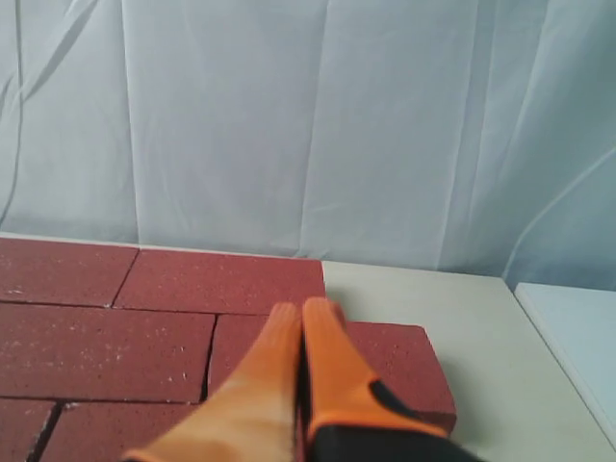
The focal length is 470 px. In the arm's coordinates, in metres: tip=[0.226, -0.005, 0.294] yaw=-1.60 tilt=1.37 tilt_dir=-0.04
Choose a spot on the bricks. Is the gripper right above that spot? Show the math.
Bricks: at (107, 349)
Going straight down, the gripper lands: below the picture
Gap right in the picture ~ -0.162 m
Gap up in the picture ~ 0.236 m
Picture right, in the arm's axes = (cos(yaw), sin(yaw)) = (cos(-1.60), sin(-1.60)) = (-0.029, -1.000)
Picture up, in the arm's axes = (-sin(yaw), cos(yaw)) = (1.000, -0.029)
Move = gap right * picture right + gap up * picture up = -0.162 * (-0.029, -1.000) + 0.236 * (1.000, -0.029) = (0.241, 0.155) m
Goal = tip + move = (0.226, -0.005) + (0.241, 0.155) = (0.467, 0.150) m
Distance to move = sqrt(0.241**2 + 0.155**2) = 0.287 m
Lined up (within 0.02 m)? 0.287 >= 0.02, so no
